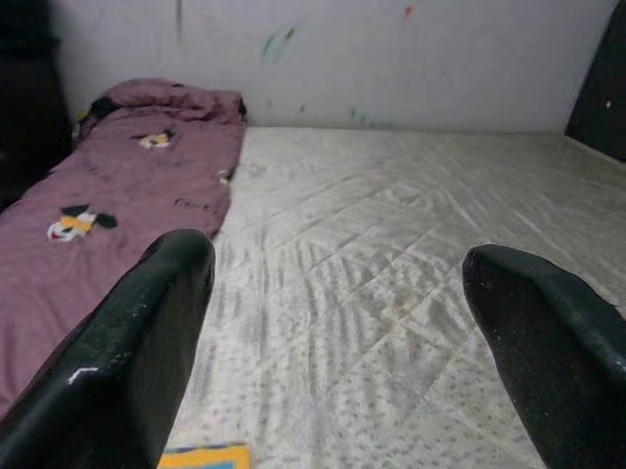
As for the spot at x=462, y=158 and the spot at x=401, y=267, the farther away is the spot at x=462, y=158.
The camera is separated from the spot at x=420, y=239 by 81.4 centimetres.
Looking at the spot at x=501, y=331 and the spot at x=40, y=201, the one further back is the spot at x=40, y=201.
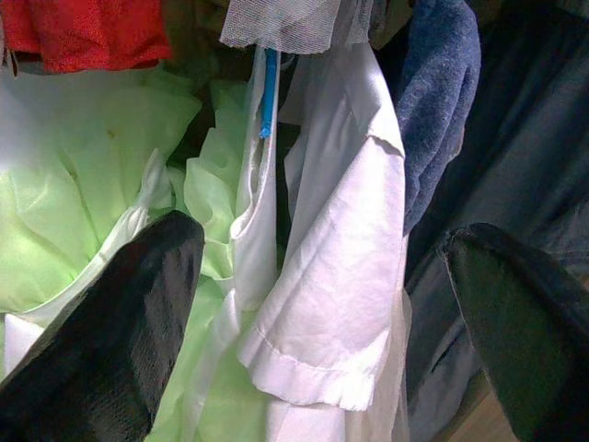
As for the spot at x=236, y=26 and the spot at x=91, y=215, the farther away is the spot at x=91, y=215.
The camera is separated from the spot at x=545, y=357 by 6.4 centimetres.
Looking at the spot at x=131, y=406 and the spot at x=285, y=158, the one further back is the spot at x=285, y=158.
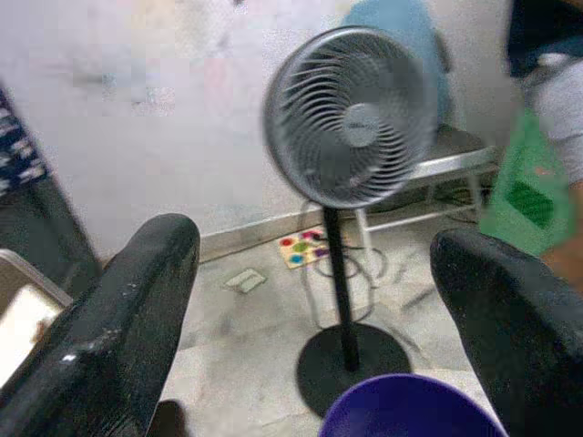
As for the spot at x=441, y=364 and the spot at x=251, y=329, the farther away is the spot at x=251, y=329.
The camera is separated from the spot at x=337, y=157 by 54.7 centimetres.
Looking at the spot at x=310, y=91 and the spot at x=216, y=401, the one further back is the spot at x=216, y=401.
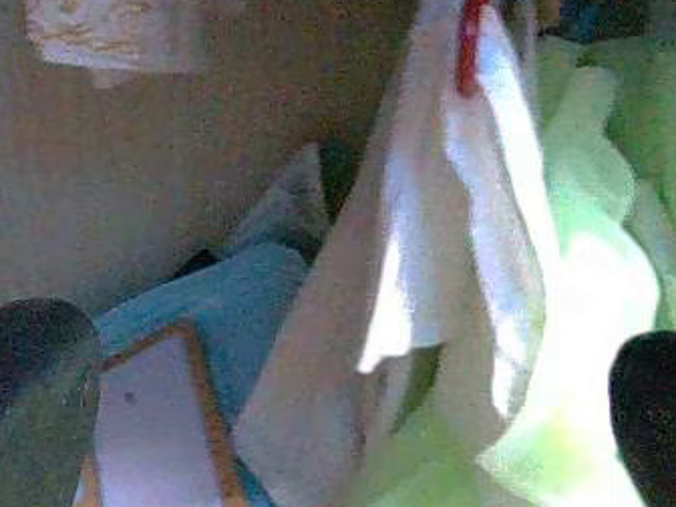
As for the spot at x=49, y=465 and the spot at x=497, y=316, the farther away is the spot at x=497, y=316.
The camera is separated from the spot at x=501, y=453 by 30.0 centimetres.
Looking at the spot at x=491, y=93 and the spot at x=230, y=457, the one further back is the spot at x=230, y=457.
